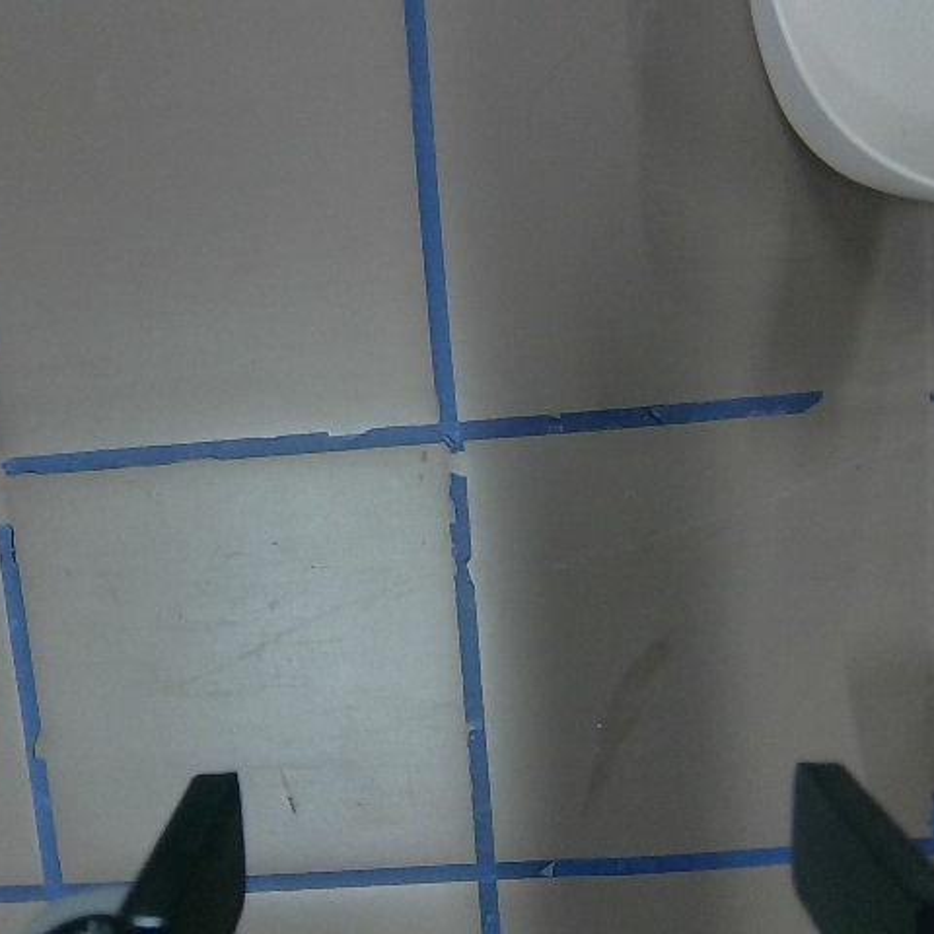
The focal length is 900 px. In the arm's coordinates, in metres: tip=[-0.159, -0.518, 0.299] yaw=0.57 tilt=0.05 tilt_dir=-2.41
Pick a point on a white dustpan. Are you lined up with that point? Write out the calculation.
White dustpan: at (927, 98)
Going straight down, the gripper lands at: (495, 514)
Gap right in the picture ≈ 0.204 m
Gap up in the picture ≈ 0.201 m
Picture right, in the arm's axes = (cos(yaw), sin(yaw)) = (cos(0.57), sin(0.57)) = (0.842, 0.540)
Picture up, in the arm's axes = (-sin(yaw), cos(yaw)) = (-0.540, 0.842)
Move = gap right × picture right + gap up × picture up = 0.204 × (0.842, 0.540) + 0.201 × (-0.540, 0.842) = (0.063, 0.279) m
Goal = tip + move = (-0.159, -0.518) + (0.063, 0.279) = (-0.096, -0.239) m
Distance to move = √(0.063² + 0.279²) = 0.286 m
Lined up (within 0.02 m)? 0.286 ≥ 0.02, so no
